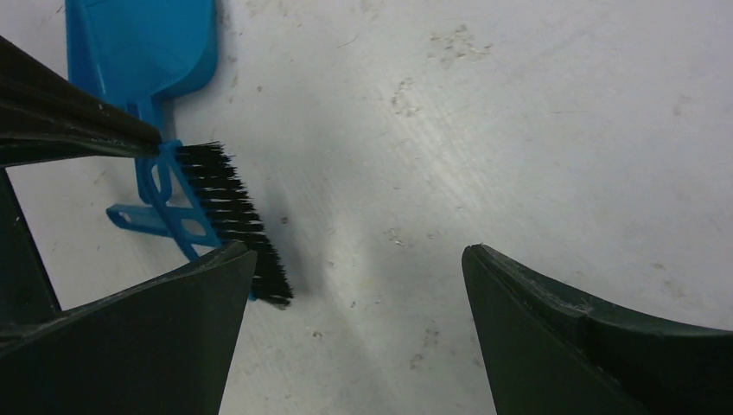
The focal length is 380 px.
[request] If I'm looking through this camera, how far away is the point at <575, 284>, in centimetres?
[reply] Roughly 21.2 centimetres from the viewpoint.
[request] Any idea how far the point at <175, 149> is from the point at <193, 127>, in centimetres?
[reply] They're about 9.8 centimetres apart.
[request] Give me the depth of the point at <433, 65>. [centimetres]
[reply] It's roughly 23.8 centimetres from the lens.
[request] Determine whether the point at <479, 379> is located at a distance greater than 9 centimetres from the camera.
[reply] Yes.
